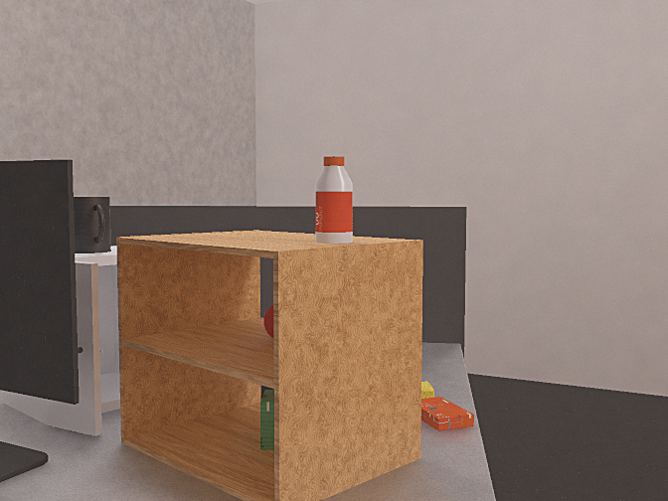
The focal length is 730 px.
### Would the mug located at (x=91, y=225) be more than 70 in from the camera in this shot?
a: Yes
b: No
b

### Distance, the mug located at (x=91, y=225) to the box located at (x=444, y=415)?
a: 14 in
b: 29 in
c: 7 in
d: 4 in
b

### The bottle located at (x=333, y=203) is it farther from camera than the box located at (x=444, y=415)?
a: Yes
b: No
b

### What's the depth to the surface at (x=10, y=169)?
a: 21 in
b: 38 in
b

### how far away is the surface at (x=337, y=339) from the camera in this shot
a: 38 in
b: 20 in
a

### Checking: how far is the surface at (x=81, y=296) from my camera right now?
a: 26 in
b: 47 in
b

### What's the camera depth reading for the surface at (x=334, y=419)?
a: 8 in
b: 4 in
c: 17 in
d: 38 in
d

### Estimate how far from the lens the surface at (x=277, y=496) is.
a: 19 in
b: 36 in
b

